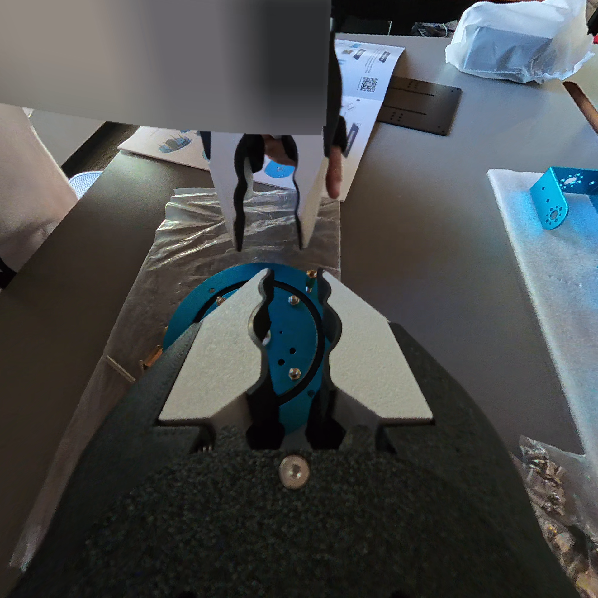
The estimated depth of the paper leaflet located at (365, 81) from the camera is 35.4 centimeters.
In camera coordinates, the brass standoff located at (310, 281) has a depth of 17.3 centimeters.
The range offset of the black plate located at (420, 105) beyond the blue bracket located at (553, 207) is 12.2 centimeters.
